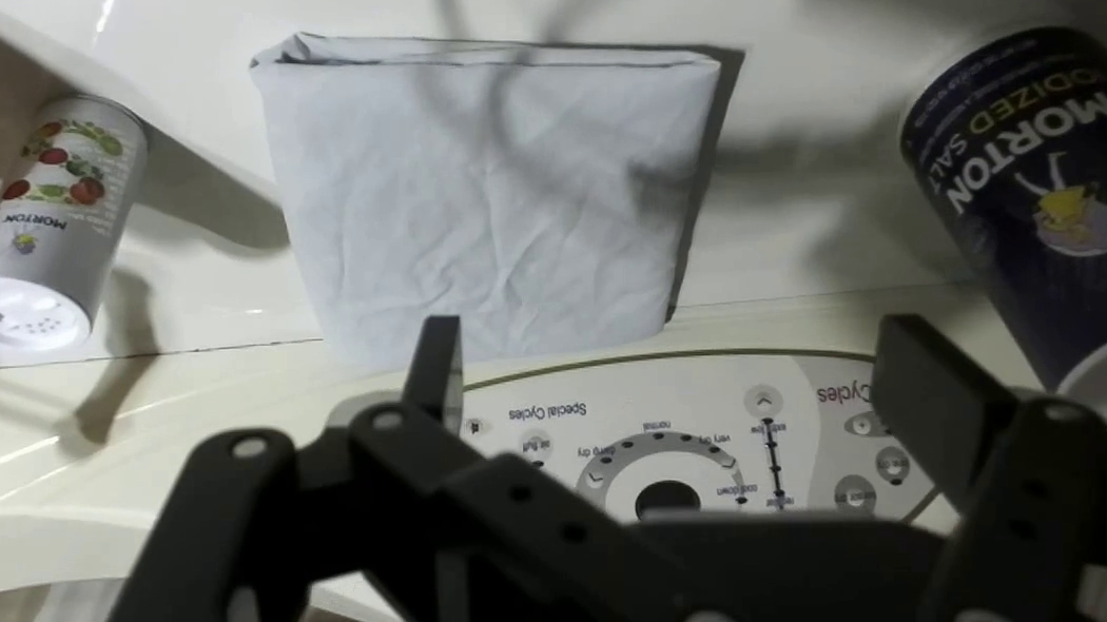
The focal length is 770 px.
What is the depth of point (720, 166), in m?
0.35
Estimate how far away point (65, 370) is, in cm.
40.9
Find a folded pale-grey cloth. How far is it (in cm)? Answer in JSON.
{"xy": [492, 199], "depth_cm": 31.6}
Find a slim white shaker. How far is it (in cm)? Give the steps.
Location: (62, 206)
Edge pixels: (0, 348), (122, 105)
Apparent span = sqrt((122 - 0)**2 + (348 - 105)**2) = 272 px
True span ~ 9.8 cm
Distance = focal length * true span / apparent span = 770 * 9.8 / 272 = 27.7 cm
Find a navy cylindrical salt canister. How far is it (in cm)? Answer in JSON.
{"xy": [1051, 212], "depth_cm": 26.9}
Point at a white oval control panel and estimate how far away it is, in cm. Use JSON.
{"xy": [680, 416], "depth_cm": 41.4}
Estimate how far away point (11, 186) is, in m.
0.26
